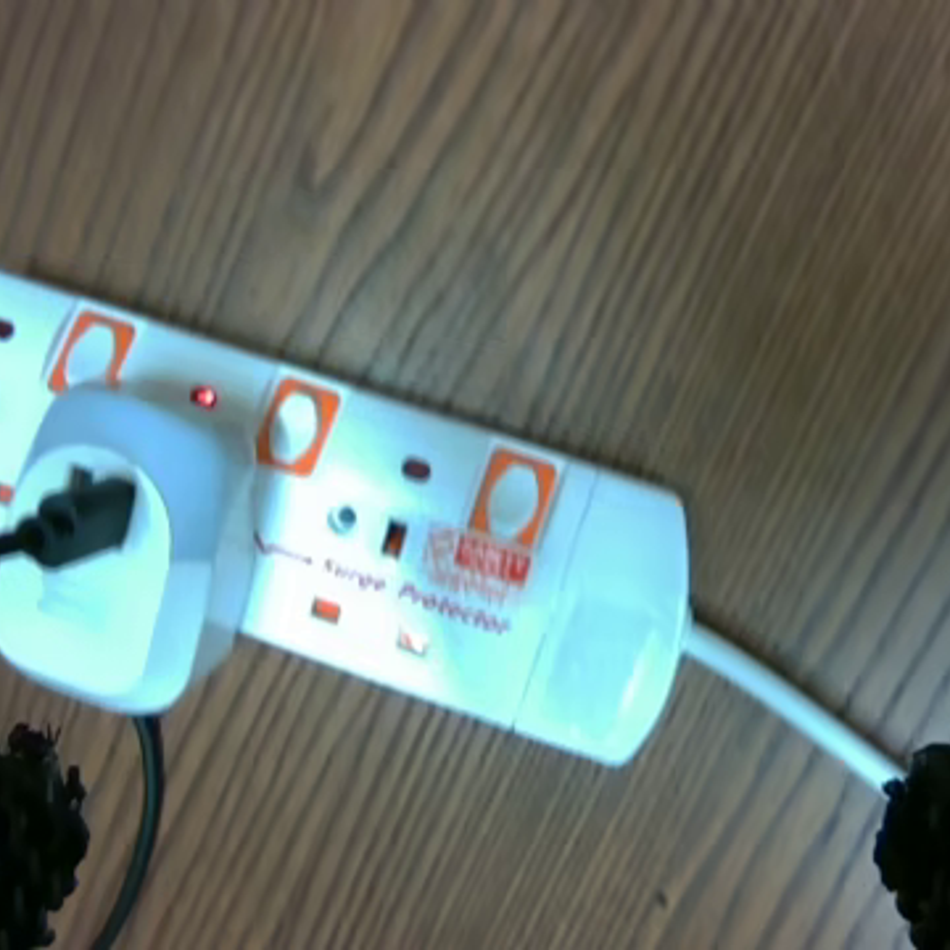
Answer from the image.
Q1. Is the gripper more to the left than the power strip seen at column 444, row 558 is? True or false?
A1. false

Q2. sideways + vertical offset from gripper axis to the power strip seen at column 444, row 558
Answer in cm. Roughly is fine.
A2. 1 centimeter left, 3 centimeters down

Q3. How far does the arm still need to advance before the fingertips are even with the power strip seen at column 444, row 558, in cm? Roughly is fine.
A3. 10 centimeters

